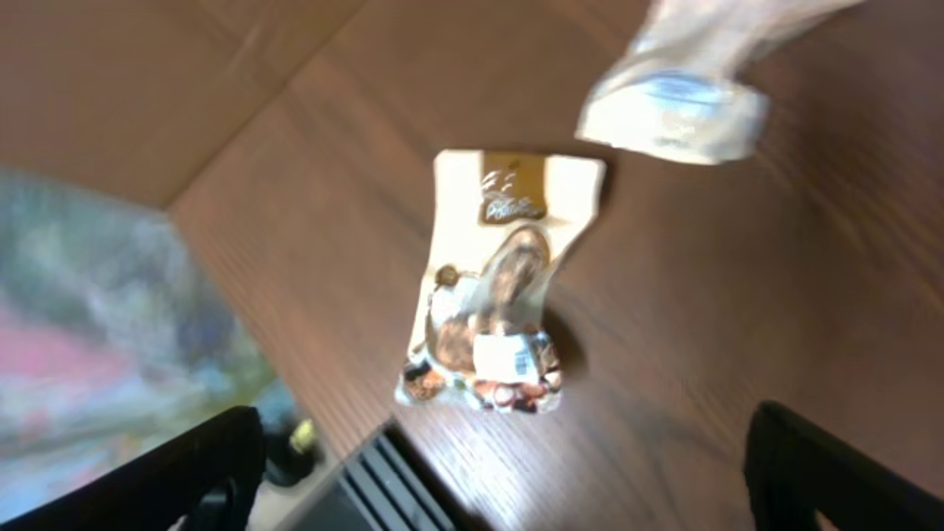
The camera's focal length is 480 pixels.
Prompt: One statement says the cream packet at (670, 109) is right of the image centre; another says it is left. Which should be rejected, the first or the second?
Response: The second

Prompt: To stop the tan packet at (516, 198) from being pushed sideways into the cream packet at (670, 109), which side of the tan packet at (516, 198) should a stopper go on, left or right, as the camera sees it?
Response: Right

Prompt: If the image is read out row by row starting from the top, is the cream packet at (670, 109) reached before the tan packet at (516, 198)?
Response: Yes

